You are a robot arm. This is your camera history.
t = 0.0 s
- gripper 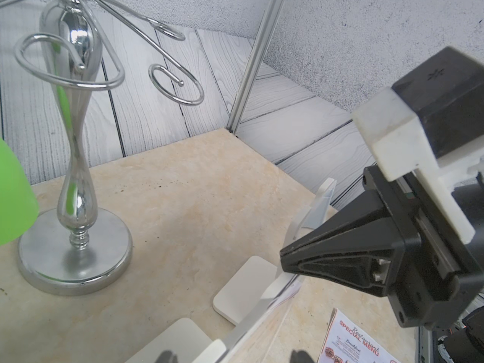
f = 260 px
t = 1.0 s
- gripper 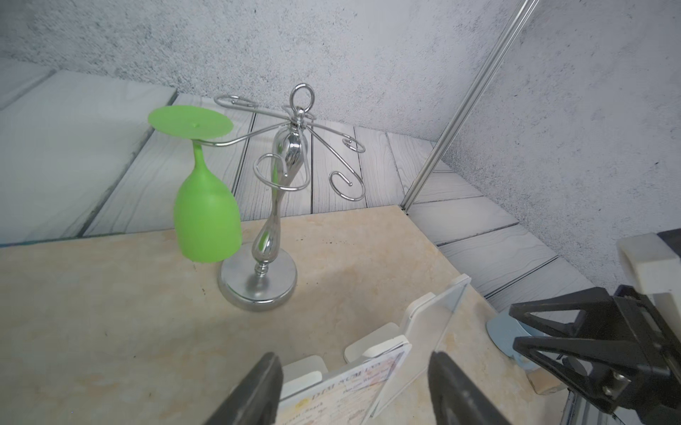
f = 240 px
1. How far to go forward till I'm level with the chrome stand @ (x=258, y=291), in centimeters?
27.4
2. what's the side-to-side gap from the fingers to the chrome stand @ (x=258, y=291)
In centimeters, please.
16.4 left
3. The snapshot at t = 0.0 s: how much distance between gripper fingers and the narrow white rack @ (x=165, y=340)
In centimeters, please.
28.0
